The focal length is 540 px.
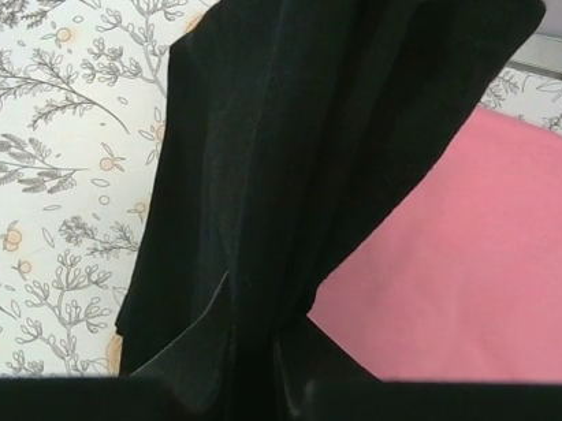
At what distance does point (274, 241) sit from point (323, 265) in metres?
0.014

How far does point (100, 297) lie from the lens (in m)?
0.326

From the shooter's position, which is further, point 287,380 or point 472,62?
point 472,62

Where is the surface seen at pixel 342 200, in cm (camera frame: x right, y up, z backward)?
(1.3, 0.2, -11.2)

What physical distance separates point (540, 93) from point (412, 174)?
0.275m

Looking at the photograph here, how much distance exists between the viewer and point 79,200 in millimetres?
331

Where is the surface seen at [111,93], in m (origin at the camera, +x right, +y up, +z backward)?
(-0.108, 0.074, -0.338)

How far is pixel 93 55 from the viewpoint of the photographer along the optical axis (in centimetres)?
33.9

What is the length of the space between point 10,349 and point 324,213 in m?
0.290

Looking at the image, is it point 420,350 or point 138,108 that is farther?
point 138,108

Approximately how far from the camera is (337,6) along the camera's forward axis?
0.099 metres

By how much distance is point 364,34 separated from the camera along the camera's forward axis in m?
0.102

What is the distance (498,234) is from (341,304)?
0.330ft

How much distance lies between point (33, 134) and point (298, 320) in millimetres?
285

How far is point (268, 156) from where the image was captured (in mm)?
103

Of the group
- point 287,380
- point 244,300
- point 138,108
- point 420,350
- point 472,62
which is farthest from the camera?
point 138,108

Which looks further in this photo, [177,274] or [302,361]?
[177,274]

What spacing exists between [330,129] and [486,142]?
0.244 meters

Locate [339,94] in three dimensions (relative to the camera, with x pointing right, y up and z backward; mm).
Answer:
(11, 22, -102)

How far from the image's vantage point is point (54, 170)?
1.090 feet

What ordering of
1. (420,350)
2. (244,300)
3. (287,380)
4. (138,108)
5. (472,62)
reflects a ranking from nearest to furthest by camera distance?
(287,380) < (244,300) < (472,62) < (420,350) < (138,108)

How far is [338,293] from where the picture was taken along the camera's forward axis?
309mm

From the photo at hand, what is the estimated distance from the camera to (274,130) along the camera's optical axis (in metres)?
0.102
